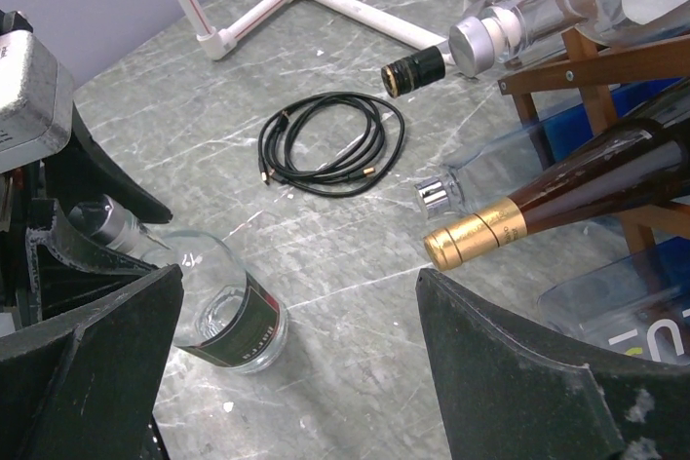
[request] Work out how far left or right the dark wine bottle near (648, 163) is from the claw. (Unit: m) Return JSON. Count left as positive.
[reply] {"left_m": -0.213}
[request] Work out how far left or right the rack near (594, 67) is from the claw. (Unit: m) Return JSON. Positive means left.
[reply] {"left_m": -0.194}
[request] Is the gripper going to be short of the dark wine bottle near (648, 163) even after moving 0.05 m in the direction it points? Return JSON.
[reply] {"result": true}
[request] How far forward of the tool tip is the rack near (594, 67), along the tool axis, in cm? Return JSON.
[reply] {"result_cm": 18.2}
